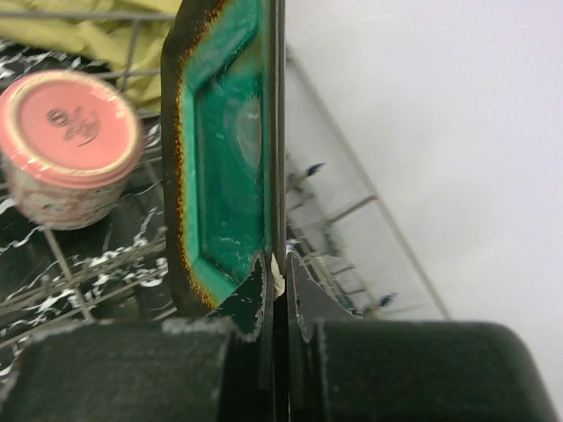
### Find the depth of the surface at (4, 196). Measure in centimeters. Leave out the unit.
32.6

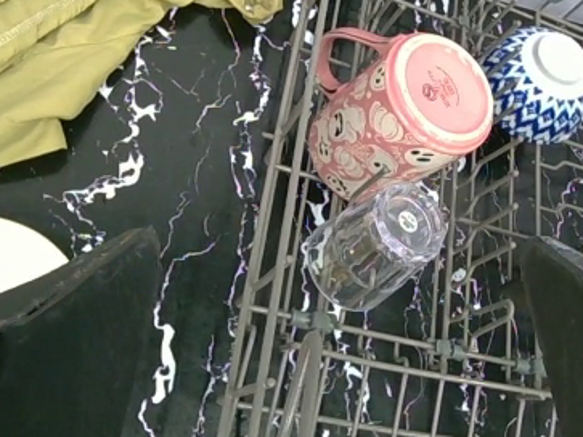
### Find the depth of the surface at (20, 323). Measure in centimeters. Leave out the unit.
9.4

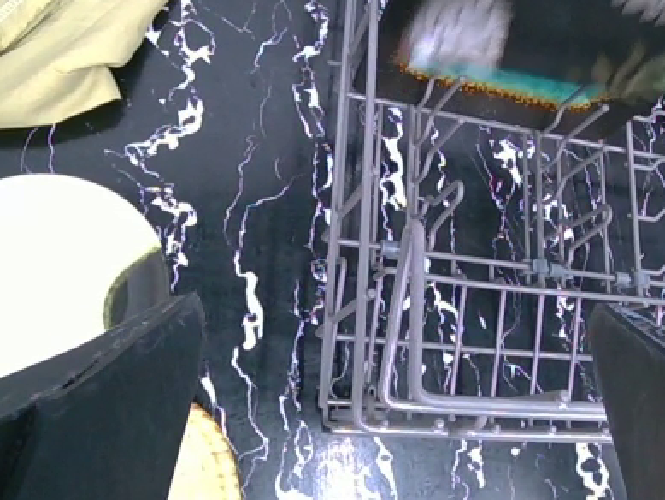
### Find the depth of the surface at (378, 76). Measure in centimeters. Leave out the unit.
44.7

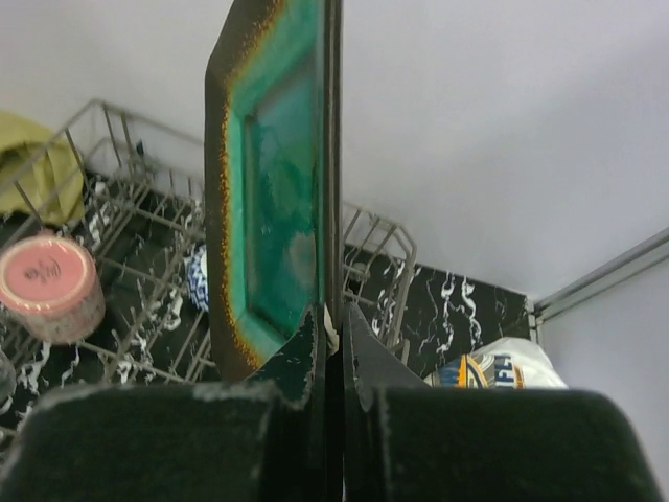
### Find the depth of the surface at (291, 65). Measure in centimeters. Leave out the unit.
16.4

